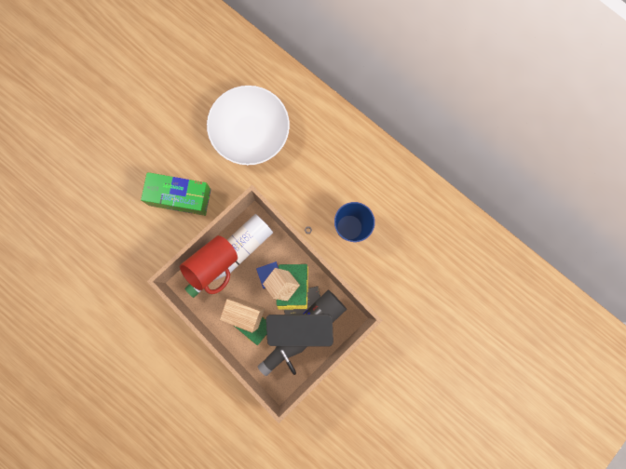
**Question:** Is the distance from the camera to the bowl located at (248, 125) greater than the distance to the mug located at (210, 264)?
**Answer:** yes

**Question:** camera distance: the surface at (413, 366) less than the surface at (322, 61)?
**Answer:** yes

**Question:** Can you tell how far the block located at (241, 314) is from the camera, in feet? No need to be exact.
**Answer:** ~4 feet

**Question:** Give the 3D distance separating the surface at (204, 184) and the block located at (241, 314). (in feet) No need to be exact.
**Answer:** ~1 foot

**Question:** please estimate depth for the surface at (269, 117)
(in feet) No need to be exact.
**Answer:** ~4 feet

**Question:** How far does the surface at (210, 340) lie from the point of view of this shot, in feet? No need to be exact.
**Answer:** ~4 feet

